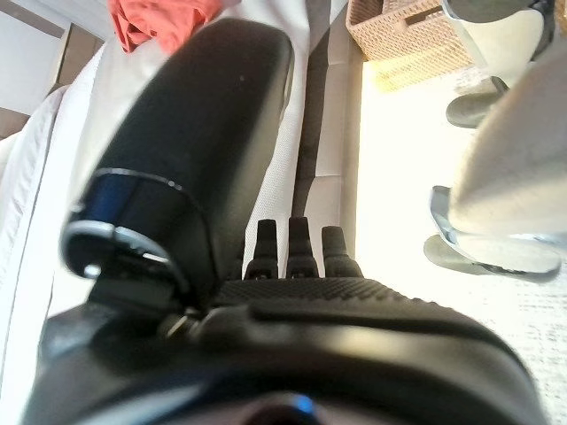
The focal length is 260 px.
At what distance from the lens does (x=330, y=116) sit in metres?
0.533

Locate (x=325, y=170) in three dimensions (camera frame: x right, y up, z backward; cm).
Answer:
(12.3, 7.5, -51.8)

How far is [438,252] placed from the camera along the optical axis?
1.920 ft

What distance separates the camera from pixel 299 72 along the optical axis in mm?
503

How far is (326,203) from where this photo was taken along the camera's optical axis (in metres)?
0.512

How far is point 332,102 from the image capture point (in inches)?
21.10

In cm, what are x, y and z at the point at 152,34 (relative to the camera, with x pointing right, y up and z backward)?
(-23.0, 36.7, -57.3)

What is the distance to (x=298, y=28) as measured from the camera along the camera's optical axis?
507mm

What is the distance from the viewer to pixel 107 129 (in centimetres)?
63.4

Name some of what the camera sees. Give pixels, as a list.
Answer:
- red garment (155,20)
- basket (407,34)

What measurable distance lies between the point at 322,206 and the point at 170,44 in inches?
16.79

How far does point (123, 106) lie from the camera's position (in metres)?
0.606
